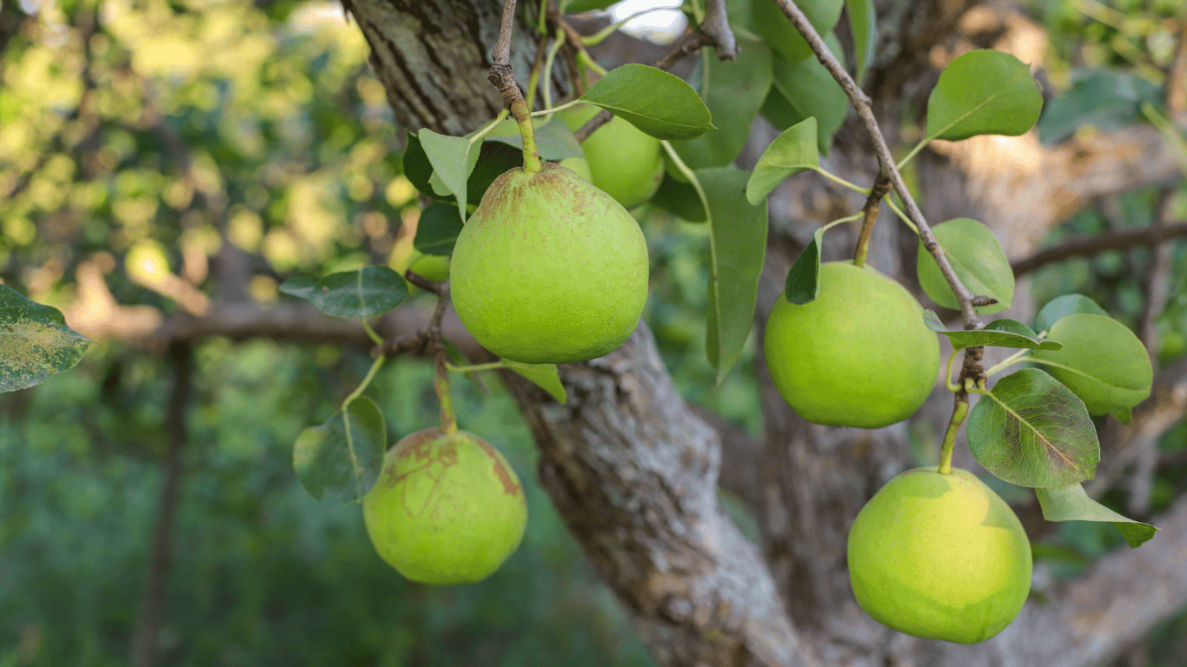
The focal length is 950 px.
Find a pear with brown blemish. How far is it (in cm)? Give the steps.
Pixel: (550, 269)
Endpoints: (479, 206), (626, 339)
Size in pixels = √((626 − 479)² + (339 − 206)²) = 198 px
Physical size ≈ 6.4 cm
Depth = focal length × physical size ÷ size in pixels = 950 × 6.4 ÷ 198 = 30.7 cm
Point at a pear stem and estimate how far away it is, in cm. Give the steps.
Pixel: (870, 219)
Endpoints: (856, 266), (882, 175)
Size in pixels = √((882 − 856)² + (266 − 175)²) = 95 px
Physical size ≈ 3.7 cm
Depth = focal length × physical size ÷ size in pixels = 950 × 3.7 ÷ 95 = 37.0 cm
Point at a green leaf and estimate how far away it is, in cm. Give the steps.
Pixel: (732, 262)
Endpoints: (719, 381), (732, 168)
Size in pixels = √((732 − 719)² + (381 − 168)²) = 213 px
Physical size ≈ 9.2 cm
Depth = focal length × physical size ÷ size in pixels = 950 × 9.2 ÷ 213 = 41.0 cm
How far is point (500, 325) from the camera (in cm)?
30.4
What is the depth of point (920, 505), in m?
0.37
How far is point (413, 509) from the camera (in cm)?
41.2
